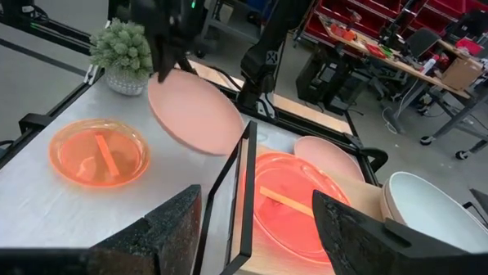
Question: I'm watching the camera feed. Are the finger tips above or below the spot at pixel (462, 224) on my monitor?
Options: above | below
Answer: above

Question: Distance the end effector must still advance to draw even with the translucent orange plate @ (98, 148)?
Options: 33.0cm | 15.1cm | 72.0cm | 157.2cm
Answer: 33.0cm

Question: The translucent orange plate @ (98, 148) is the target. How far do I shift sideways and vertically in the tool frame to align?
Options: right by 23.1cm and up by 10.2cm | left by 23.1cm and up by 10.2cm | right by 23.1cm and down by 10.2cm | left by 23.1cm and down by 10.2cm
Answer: left by 23.1cm and down by 10.2cm

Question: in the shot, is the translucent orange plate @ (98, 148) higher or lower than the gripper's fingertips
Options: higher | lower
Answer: higher

